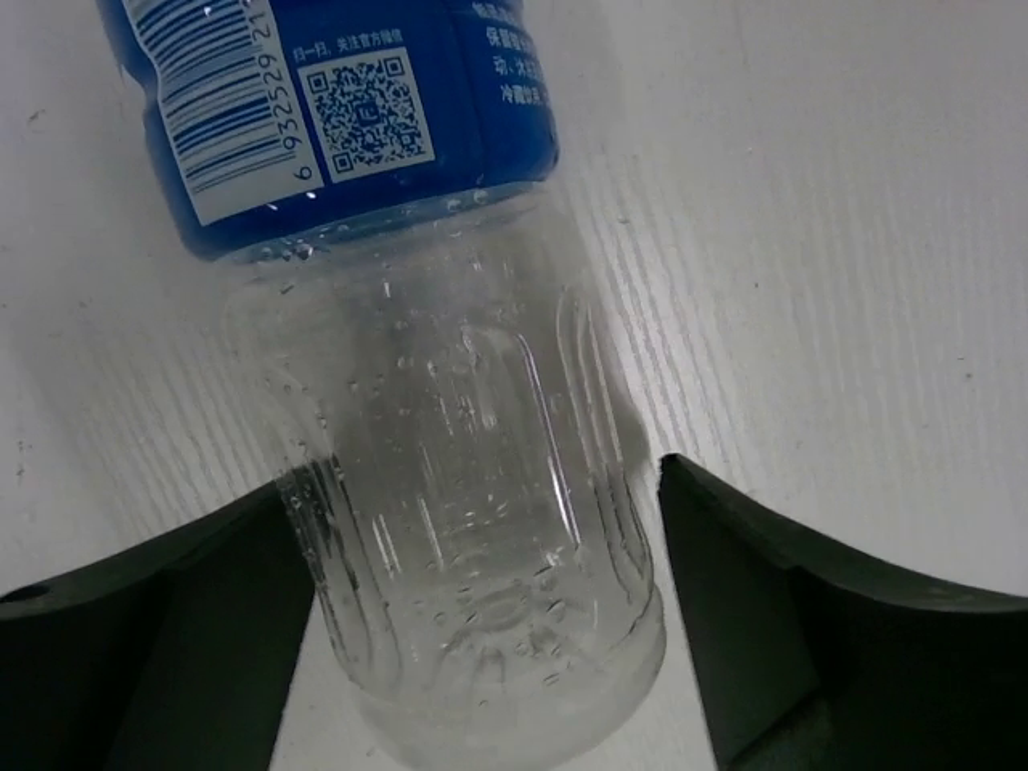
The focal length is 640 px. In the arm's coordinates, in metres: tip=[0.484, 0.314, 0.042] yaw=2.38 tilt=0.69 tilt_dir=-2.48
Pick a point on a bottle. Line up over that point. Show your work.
Bottle: at (355, 151)
Going straight down, the gripper lands at: (494, 472)
Gap right in the picture ≈ -0.022 m
Gap up in the picture ≈ 0.062 m
Picture right, in the arm's axes = (cos(yaw), sin(yaw)) = (cos(2.38), sin(2.38)) = (-0.724, 0.690)
Picture up, in the arm's axes = (-sin(yaw), cos(yaw)) = (-0.690, -0.724)
Move = gap right × picture right + gap up × picture up = -0.022 × (-0.724, 0.690) + 0.062 × (-0.690, -0.724) = (-0.027, -0.060) m
New position = tip + move = (0.484, 0.314) + (-0.027, -0.060) = (0.457, 0.254) m
Distance to move = √((-0.027)² + (-0.060)²) = 0.066 m
Already lined up (within 0.02 m)? 0.066 ≥ 0.02, so no
